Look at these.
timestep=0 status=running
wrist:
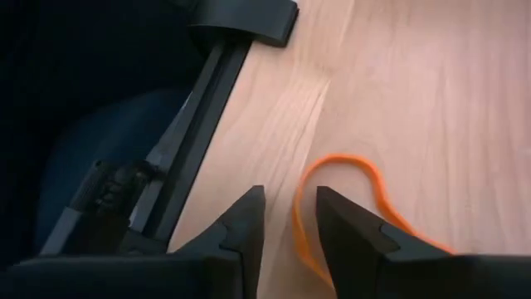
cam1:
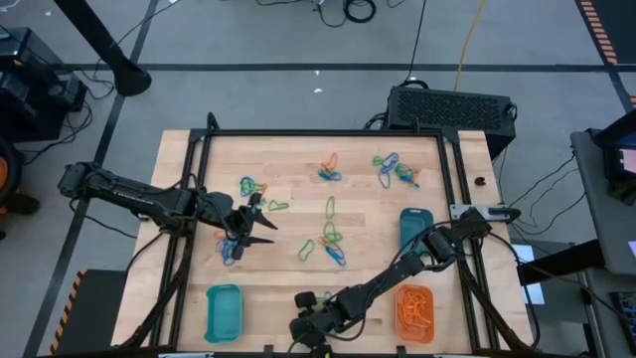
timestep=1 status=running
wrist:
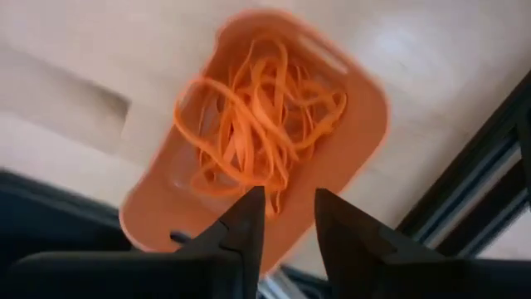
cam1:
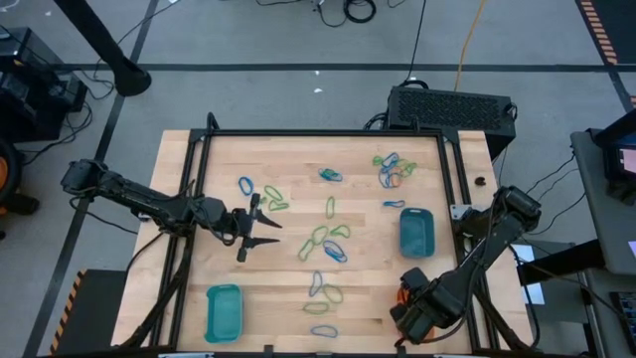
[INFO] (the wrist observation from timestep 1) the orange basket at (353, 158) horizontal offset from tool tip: right 1.5 inches
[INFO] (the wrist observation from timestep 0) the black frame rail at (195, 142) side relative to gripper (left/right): left
